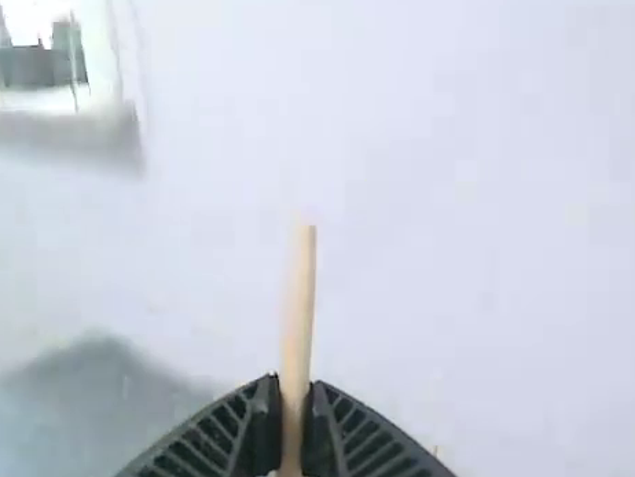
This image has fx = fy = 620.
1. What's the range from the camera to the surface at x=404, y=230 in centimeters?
about 50.5 cm
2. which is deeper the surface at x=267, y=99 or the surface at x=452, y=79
the surface at x=267, y=99
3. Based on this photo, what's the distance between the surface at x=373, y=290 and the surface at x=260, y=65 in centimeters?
about 21.7 cm
